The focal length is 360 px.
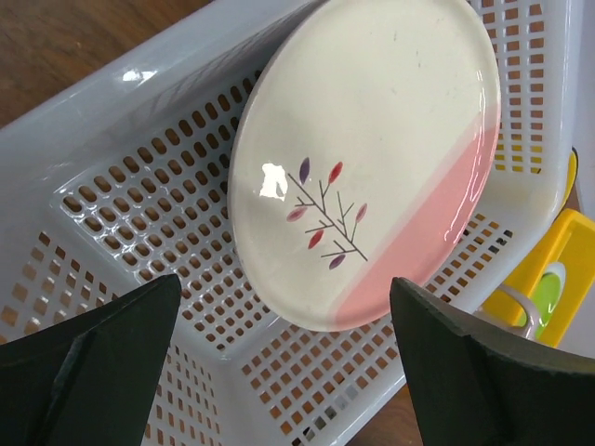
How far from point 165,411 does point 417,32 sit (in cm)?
24.7

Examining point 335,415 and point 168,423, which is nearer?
point 168,423

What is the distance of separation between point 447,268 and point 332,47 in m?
0.213

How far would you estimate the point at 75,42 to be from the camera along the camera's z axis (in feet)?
0.583

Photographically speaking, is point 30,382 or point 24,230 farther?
point 24,230

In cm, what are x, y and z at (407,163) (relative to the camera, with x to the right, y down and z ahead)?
(6.6, -4.0, 23.0)

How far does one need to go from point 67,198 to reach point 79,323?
5.16 inches

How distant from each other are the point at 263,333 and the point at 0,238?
0.203 m

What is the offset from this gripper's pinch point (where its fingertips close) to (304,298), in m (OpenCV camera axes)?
(0.009, 0.020, 0.073)

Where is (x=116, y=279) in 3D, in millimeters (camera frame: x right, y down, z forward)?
(-115, 33, 221)

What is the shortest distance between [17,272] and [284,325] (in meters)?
0.200

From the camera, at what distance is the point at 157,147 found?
0.213 metres

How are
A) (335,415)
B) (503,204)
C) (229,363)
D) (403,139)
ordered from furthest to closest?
(503,204) > (229,363) > (335,415) > (403,139)

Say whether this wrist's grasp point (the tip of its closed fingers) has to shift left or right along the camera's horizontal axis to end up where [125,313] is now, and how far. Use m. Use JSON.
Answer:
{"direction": "left", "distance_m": 0.042}

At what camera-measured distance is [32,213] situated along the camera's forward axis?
0.568 feet

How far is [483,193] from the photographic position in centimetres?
33.0

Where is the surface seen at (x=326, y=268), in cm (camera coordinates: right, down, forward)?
(1.4, 2.7, 22.5)

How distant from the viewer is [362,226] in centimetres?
22.9

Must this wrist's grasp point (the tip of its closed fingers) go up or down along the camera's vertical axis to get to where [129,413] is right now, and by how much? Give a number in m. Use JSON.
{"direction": "down", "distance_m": 0.030}

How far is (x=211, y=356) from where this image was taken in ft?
0.943

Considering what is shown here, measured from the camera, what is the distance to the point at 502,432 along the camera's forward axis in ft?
0.221

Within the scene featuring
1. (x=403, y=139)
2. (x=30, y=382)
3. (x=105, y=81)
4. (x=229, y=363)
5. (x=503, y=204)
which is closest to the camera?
(x=30, y=382)

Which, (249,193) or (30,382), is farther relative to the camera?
(249,193)

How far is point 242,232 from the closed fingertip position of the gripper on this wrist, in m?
0.043

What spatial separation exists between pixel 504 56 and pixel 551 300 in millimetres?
490

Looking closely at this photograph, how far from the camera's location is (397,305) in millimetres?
137

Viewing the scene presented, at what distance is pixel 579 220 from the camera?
1.529ft
